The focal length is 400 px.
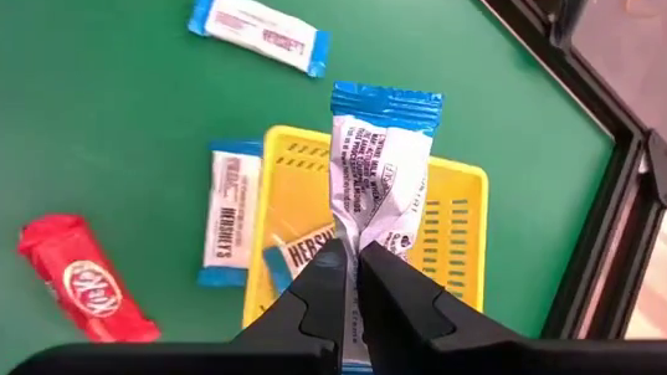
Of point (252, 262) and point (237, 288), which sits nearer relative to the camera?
point (252, 262)

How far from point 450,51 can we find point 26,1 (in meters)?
0.302

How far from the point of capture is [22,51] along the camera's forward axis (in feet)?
0.734

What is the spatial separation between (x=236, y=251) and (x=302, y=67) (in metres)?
0.134

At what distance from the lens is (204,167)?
257 millimetres

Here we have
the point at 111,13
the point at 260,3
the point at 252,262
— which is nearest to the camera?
the point at 252,262

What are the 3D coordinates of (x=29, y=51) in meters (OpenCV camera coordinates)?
(-0.175, -0.078, 0.225)

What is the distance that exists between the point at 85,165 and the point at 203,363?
24.0 centimetres

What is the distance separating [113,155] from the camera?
23.6 cm

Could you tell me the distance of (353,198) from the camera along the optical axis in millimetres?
108

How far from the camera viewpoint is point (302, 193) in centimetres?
27.0

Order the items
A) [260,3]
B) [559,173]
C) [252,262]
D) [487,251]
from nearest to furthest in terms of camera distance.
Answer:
[252,262] < [260,3] < [487,251] < [559,173]

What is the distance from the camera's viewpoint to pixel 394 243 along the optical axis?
106 mm

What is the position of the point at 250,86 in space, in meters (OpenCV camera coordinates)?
(-0.057, -0.069, 0.275)

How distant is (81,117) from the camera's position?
0.760ft

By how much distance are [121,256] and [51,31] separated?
0.138 meters

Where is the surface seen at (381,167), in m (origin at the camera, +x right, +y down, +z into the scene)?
(0.013, -0.005, 0.108)

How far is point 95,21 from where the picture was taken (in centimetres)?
24.0

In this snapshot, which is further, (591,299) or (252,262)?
(591,299)

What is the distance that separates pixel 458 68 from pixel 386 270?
0.305 metres

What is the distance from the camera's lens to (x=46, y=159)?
0.222 m

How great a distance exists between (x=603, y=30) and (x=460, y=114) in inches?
80.25

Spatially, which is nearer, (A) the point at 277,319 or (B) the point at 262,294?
(A) the point at 277,319
